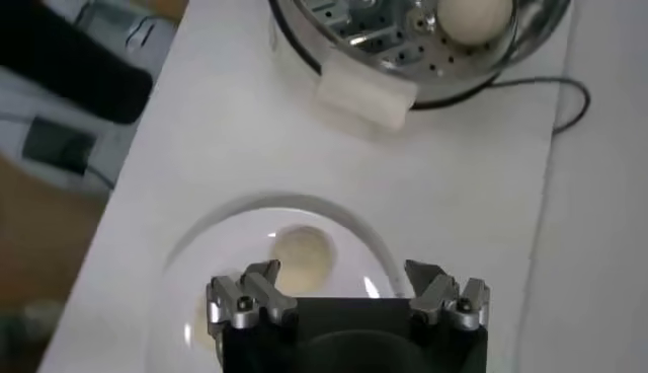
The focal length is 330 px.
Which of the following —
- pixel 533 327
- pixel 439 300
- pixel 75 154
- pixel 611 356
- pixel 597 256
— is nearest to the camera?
pixel 439 300

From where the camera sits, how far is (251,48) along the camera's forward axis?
1.549 ft

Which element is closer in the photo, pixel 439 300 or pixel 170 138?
pixel 439 300

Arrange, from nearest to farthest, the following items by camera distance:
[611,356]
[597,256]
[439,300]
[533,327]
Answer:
[439,300], [611,356], [597,256], [533,327]

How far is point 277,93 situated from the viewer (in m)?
0.467

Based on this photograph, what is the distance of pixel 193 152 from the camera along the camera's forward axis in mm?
442

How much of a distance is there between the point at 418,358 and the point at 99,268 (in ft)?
1.396

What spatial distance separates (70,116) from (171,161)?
2.255ft

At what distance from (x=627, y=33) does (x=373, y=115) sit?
556 mm

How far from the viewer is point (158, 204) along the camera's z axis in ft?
1.399

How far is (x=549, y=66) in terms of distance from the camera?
53.6cm

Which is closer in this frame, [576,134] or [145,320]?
[145,320]

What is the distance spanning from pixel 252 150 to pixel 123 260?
0.213 metres

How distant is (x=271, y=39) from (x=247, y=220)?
26.3 cm

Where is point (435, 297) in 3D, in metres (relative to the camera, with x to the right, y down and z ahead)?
(0.051, 0.052, 0.157)

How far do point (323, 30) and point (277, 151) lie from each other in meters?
0.214

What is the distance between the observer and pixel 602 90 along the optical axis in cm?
51.9

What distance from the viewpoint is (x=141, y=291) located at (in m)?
0.407

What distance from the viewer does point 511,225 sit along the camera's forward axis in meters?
0.486

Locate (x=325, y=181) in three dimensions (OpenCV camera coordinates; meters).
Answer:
(-0.003, -0.008, 0.459)

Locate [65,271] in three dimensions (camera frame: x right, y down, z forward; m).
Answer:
(-0.770, 0.244, 0.964)

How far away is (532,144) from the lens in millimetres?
508

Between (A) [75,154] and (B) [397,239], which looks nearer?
(B) [397,239]
